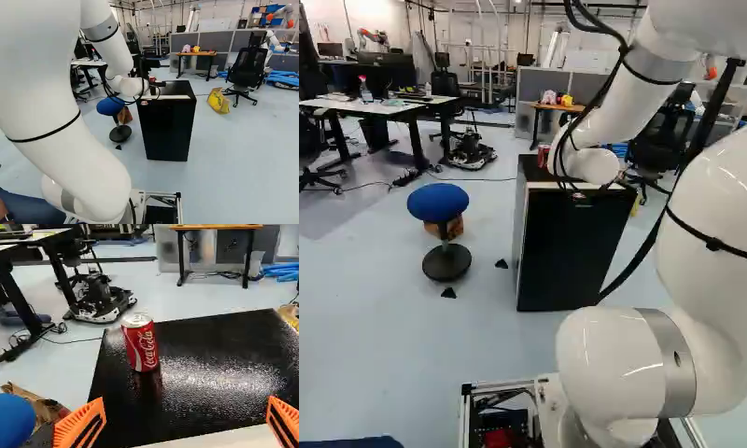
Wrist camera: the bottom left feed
Input: Guess how far the red drink can located at x=140, y=341 is from the lens.
Output: 38 cm.
Input: i need the depth for point x=207, y=356
Output: 42 cm.
Input: So how far away from us is point x=167, y=279 in this picture?
Output: 317 cm.
Input: Range to point x=28, y=300?
Output: 305 cm.
Input: Point x=210, y=304 is less than 600 cm from camera, true? Answer yes or no.
Output: Yes.
Input: farther from camera: point x=172, y=249 or point x=256, y=262?
Output: Point x=172, y=249.
Input: distance from camera to point x=258, y=240?
Output: 280 cm.
